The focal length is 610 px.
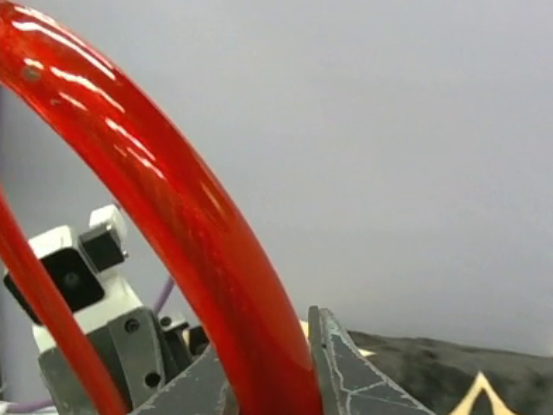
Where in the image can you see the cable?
(162,234)

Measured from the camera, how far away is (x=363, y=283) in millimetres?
735

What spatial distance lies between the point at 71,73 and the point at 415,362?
610 millimetres

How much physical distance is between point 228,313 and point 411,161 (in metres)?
0.64

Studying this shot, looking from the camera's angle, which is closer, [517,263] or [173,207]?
[173,207]

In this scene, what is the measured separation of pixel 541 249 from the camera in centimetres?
71.3

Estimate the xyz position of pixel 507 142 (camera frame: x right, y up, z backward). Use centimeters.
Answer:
(26.4, 7.3, -69.4)

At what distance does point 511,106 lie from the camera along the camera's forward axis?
686 millimetres

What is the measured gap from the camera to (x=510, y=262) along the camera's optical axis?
28.25 inches

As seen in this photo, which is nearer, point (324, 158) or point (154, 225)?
point (154, 225)

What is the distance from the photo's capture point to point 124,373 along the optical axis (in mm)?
290

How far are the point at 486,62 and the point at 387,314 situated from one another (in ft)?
1.03

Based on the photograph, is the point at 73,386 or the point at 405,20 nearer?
the point at 73,386

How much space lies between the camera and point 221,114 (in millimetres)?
713

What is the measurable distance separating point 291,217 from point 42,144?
1.022 ft

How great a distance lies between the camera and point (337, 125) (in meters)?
0.70

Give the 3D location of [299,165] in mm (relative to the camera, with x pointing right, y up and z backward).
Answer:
(27, 48, -716)

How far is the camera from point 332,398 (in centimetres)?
8.8
